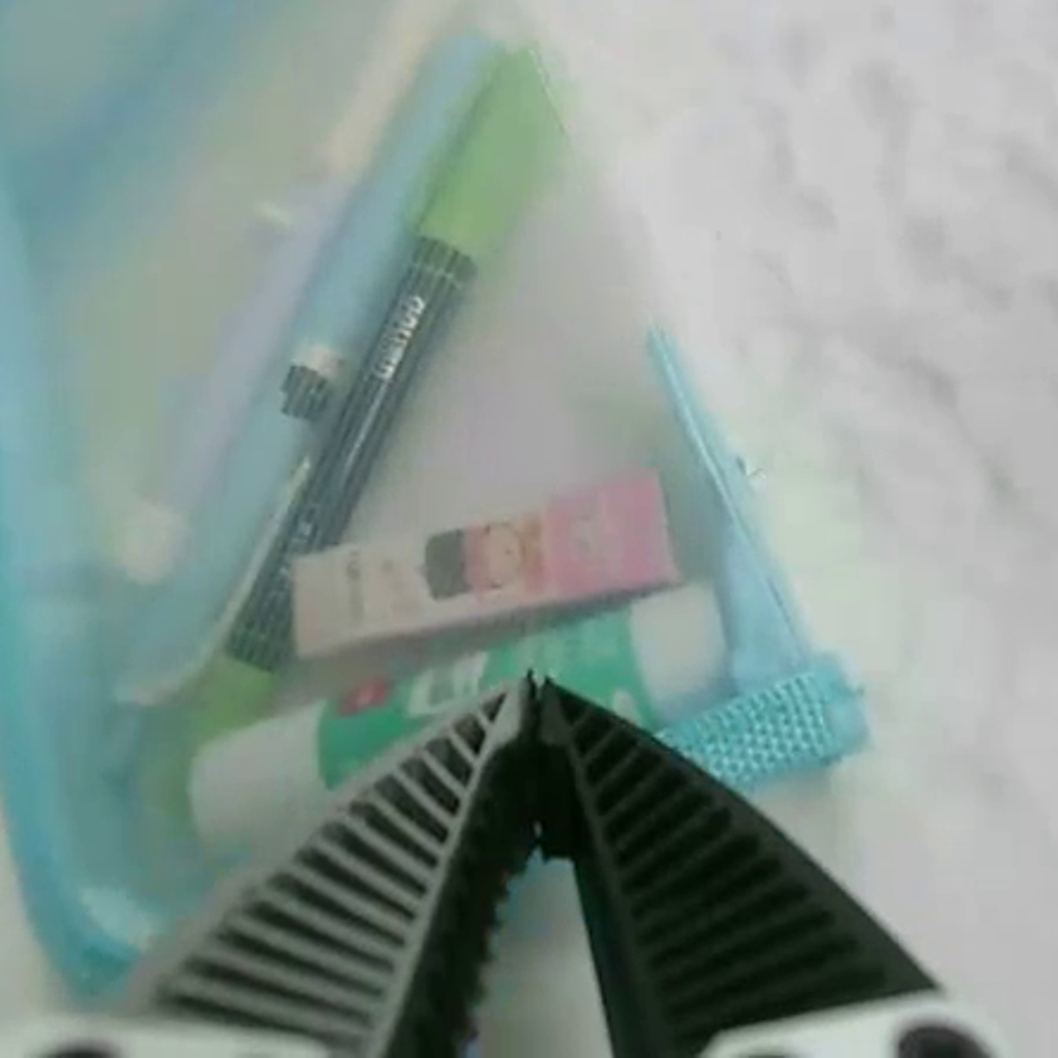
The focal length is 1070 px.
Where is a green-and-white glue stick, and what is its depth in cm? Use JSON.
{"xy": [650, 659], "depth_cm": 14.6}
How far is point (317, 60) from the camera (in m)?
0.230
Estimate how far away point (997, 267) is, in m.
0.167
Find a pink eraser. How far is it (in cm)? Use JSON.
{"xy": [597, 545], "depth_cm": 16.4}
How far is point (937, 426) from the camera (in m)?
0.161
